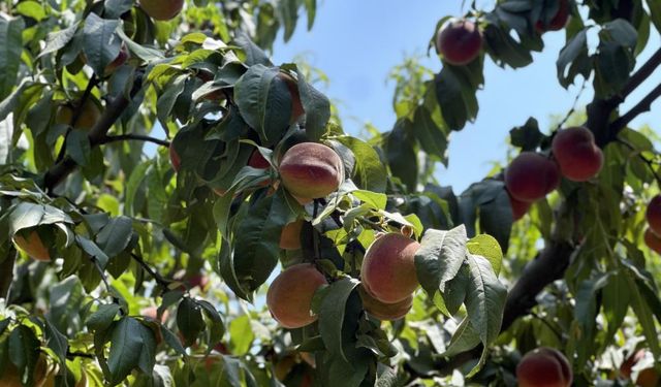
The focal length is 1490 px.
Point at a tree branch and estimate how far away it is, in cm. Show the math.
Location: (93, 137)
Opposite edges: (45, 190), (142, 78)
Size in pixels = √((142 − 45)² + (190 − 78)²) = 148 px
Real size ≈ 18.5 cm
Depth = focal length × real size / size in pixels = 1490 × 18.5 / 148 = 186.2 cm
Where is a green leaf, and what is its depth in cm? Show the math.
Location: (260, 239)
Opposite edges: (248, 290), (278, 190)
Size in pixels = √((278 − 248)² + (290 − 190)²) = 104 px
Real size ≈ 9.7 cm
Depth = focal length × real size / size in pixels = 1490 × 9.7 / 104 = 139.0 cm
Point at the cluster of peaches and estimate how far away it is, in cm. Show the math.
Location: (551, 169)
Opposite edges: (509, 194), (594, 141)
Size in pixels = √((594 − 509)² + (194 − 141)²) = 100 px
Real size ≈ 14.7 cm
Depth = focal length × real size / size in pixels = 1490 × 14.7 / 100 = 219.0 cm
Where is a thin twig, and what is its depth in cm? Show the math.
Location: (133, 138)
Opposite edges: (101, 139), (168, 141)
Size in pixels = √((168 − 101)² + (141 − 139)²) = 67 px
Real size ≈ 8.5 cm
Depth = focal length × real size / size in pixels = 1490 × 8.5 / 67 = 189.0 cm
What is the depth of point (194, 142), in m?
1.594
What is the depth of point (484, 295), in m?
1.310
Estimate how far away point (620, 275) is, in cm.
205.3
